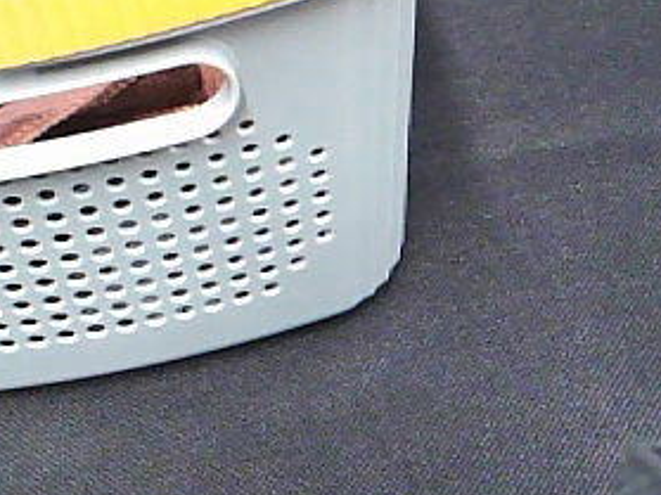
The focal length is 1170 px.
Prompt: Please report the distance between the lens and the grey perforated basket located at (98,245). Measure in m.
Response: It's 0.36m away.

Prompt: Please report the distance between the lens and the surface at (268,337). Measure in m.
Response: It's 0.44m away.

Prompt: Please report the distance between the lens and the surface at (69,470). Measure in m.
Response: It's 0.41m away.

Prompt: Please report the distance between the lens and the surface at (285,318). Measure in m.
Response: It's 0.42m away.

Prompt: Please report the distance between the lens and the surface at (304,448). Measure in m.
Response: It's 0.41m away.

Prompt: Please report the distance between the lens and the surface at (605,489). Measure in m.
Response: It's 0.39m away.

